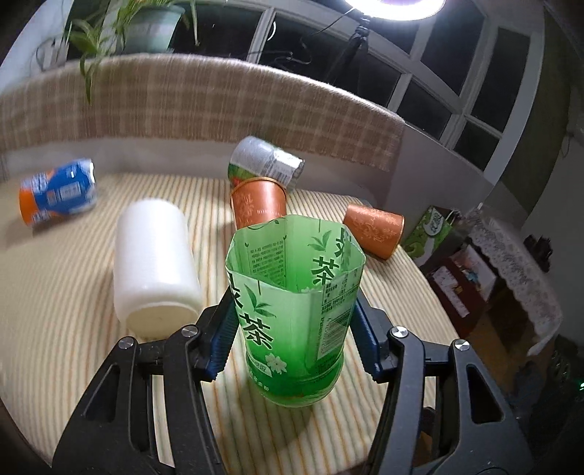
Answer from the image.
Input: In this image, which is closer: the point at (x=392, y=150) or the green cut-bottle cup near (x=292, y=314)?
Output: the green cut-bottle cup near (x=292, y=314)
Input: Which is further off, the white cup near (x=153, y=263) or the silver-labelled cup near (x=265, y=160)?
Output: the silver-labelled cup
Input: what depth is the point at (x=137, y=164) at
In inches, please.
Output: 12.2 inches
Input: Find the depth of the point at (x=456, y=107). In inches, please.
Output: 50.1 inches
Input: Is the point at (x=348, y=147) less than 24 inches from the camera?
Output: yes
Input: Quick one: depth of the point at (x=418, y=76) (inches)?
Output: 41.0 inches
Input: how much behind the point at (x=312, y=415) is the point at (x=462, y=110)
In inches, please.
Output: 45.7 inches
